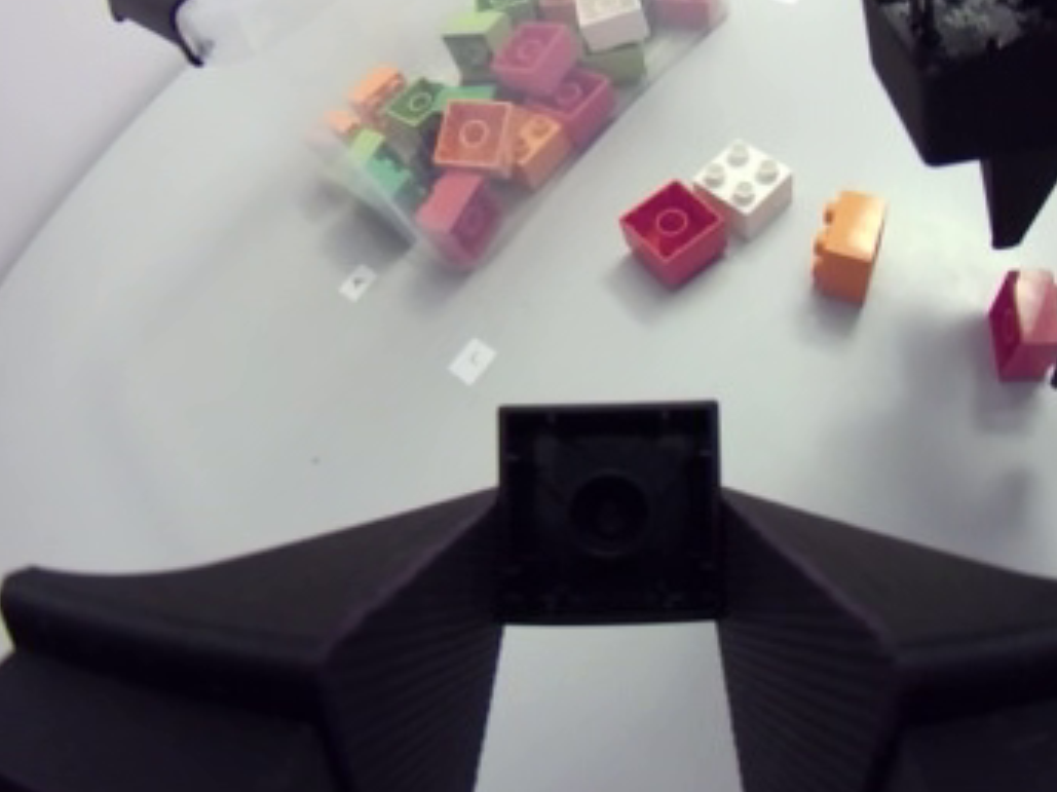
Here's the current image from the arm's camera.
**what is distance between the red two-stud plastic brick at pixel [676, 229] and the orange brick at pixel [855, 214]**
3.0 in.

**Compared to 3 in, is the red two-stud plastic brick at pixel [676, 229] wider? (Y/N)**
N.

